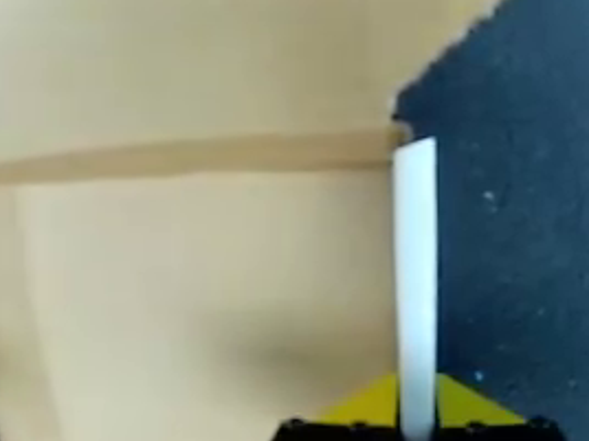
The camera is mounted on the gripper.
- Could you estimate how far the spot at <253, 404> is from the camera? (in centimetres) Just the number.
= 11.4
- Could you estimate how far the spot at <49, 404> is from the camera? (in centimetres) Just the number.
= 13.6
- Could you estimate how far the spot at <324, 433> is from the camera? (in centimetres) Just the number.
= 7.6
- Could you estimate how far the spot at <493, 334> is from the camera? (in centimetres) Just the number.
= 10.4
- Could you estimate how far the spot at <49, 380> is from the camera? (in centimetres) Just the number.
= 13.4
